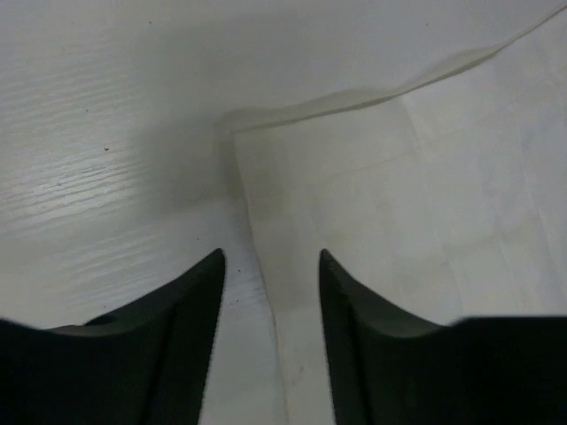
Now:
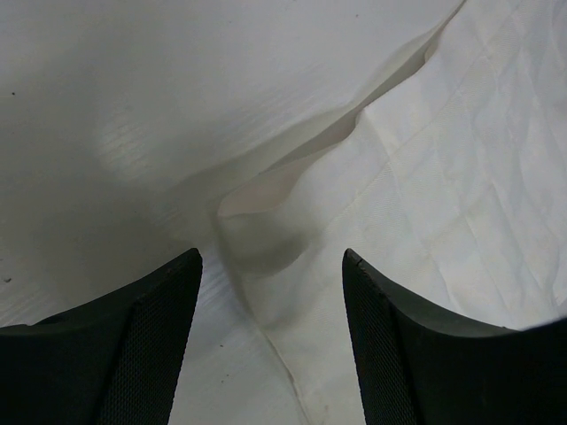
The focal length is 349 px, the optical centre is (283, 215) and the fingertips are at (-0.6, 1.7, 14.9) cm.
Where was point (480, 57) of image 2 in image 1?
[545, 82]
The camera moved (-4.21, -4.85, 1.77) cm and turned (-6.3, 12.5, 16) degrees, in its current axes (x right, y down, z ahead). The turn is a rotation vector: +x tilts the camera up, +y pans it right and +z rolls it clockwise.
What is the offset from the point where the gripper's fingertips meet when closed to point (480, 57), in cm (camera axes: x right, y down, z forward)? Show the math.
In image 1: (545, 82)
Lens distortion: small
With the camera's turn undone = (545, 82) rotated by (6.3, -12.5, -16) degrees = (406, 1)
Disparity in x = 406 - 480 = -74 px
Pixels from centre = 406 - 283 = 123 px
Depth = (focal length * move right - pixels from centre * move ahead) / disparity = (349 * (-4.21) - 123 * 1.77) / (-74) = (-1469.29 - 217.71) / (-74) = -1687 / (-74) = 22.8 cm
Right of the camera ~ 13.1 cm
Down from the camera ~ -10.5 cm
From the fingertips = (right, down, depth) - fingertips = (13.1, -10.5, 22.8) - (-0.6, 1.7, 14.9) = (13.7, -12.2, 7.9) cm
Would closing now pinch that exact spot? no
